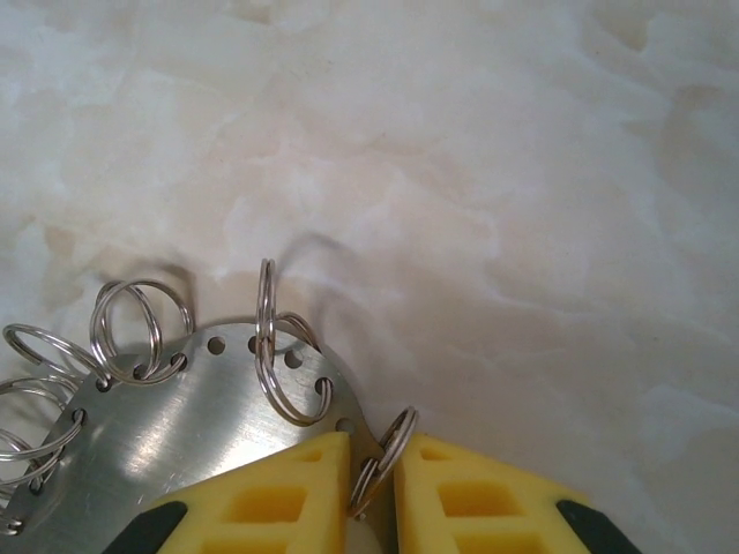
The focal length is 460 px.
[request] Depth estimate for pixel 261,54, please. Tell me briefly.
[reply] The depth of pixel 261,54 is 112 mm.
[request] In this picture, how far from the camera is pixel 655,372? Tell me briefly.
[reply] The camera sees pixel 655,372 at a depth of 91 mm.
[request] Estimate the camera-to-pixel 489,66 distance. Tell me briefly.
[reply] The camera sees pixel 489,66 at a depth of 102 mm.
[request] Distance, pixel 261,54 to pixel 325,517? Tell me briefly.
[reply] The distance from pixel 261,54 to pixel 325,517 is 104 mm.
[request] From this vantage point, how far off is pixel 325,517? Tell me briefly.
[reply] In camera coordinates, pixel 325,517 has a depth of 62 mm.
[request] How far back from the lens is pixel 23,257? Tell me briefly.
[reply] In camera coordinates, pixel 23,257 has a depth of 117 mm.
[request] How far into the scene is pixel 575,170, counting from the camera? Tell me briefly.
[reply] Pixel 575,170 lies at roughly 97 mm from the camera.
